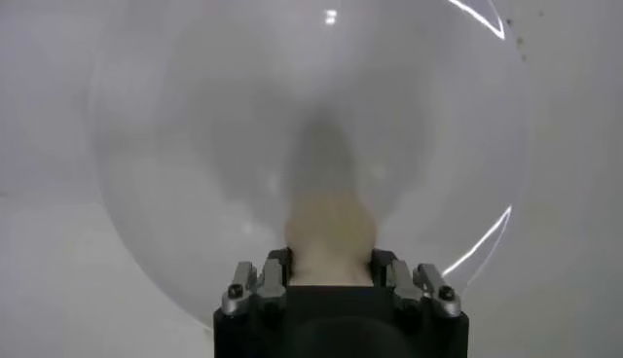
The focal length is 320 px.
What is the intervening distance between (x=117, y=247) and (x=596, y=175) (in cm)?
39.6

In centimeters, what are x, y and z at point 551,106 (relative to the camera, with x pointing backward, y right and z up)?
(-26.6, 19.9, 6.6)

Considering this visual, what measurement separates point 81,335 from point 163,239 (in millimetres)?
95

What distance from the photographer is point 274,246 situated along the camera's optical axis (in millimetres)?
247

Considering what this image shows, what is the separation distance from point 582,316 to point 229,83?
14.10 inches

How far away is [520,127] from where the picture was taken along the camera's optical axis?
9.91 inches

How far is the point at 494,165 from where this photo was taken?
0.837 ft

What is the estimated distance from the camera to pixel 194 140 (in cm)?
23.5

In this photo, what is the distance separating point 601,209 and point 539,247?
66 millimetres

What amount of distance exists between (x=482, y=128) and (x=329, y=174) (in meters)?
0.13

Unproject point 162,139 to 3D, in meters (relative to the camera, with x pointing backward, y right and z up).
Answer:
(-0.231, -0.110, 0.033)

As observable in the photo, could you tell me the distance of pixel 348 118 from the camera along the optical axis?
0.24 m

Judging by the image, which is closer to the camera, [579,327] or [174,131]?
[174,131]

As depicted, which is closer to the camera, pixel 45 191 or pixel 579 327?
pixel 45 191

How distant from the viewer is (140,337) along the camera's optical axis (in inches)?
9.51

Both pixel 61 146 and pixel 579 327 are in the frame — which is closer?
pixel 61 146

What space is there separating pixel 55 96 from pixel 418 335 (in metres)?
0.28

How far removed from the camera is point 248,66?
0.23 metres

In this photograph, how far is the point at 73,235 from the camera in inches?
9.17

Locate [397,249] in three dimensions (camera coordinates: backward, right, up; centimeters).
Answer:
(-25.5, 6.6, -5.1)

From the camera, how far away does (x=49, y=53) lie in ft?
0.74
